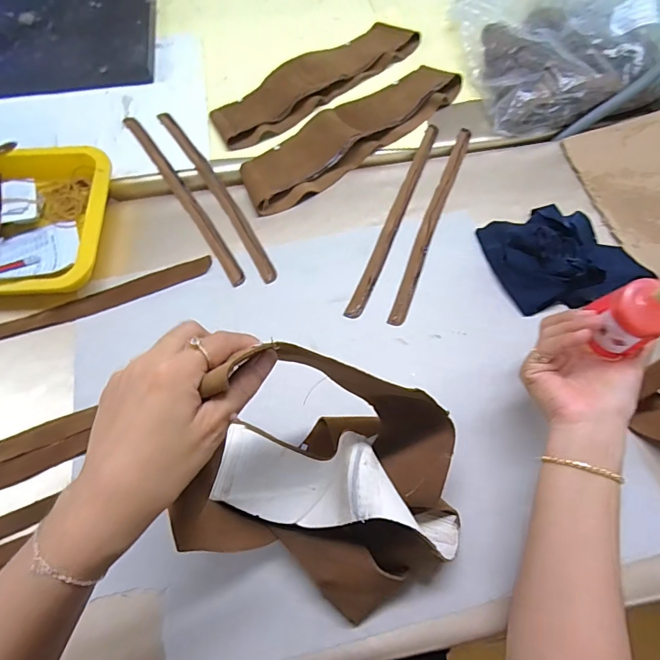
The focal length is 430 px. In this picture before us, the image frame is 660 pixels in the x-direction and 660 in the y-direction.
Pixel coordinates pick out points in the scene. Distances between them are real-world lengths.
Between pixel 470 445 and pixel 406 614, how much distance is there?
0.157m

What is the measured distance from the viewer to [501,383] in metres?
0.441

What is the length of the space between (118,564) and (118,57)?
66.2 cm

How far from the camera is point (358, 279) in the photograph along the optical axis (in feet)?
1.639

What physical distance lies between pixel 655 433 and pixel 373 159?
444 millimetres

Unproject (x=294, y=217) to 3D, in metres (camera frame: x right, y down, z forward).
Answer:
(-0.044, -0.140, 0.537)

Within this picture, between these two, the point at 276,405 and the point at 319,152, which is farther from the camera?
the point at 319,152

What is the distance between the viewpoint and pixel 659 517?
1.246ft

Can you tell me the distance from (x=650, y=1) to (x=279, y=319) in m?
0.634

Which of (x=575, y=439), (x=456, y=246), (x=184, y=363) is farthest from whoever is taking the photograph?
(x=456, y=246)

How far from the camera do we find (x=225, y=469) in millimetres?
385

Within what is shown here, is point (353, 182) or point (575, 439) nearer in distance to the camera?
point (575, 439)

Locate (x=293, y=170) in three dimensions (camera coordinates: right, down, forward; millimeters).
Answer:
(-47, -206, 558)

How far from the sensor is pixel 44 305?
48.7 centimetres

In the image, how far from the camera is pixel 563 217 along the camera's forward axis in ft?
1.687

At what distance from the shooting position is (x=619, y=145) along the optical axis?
571mm

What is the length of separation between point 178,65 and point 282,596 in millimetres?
714

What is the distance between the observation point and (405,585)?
0.366 meters

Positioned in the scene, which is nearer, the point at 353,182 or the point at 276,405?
the point at 276,405

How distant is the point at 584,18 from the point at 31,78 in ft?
2.598

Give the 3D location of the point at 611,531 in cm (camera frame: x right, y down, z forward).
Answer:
(20.7, 14.8, 31.8)

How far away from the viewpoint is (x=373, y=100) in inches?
25.05

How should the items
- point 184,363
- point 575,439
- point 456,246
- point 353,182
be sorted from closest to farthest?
1. point 184,363
2. point 575,439
3. point 456,246
4. point 353,182
